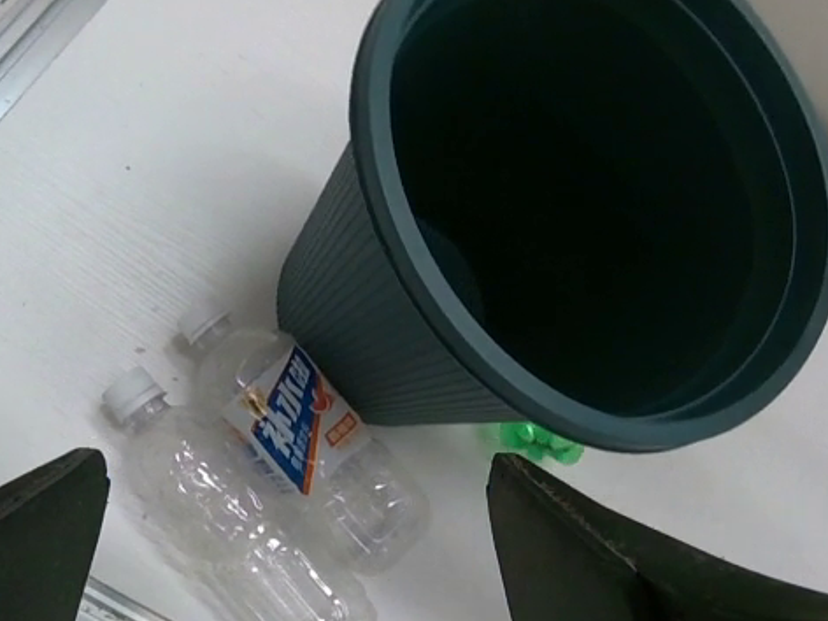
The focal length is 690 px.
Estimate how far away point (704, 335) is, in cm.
33.0
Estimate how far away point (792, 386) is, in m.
0.62
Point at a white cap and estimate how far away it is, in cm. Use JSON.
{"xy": [134, 386], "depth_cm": 39.8}
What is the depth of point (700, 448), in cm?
57.6
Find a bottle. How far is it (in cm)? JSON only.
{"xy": [306, 611], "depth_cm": 39.8}
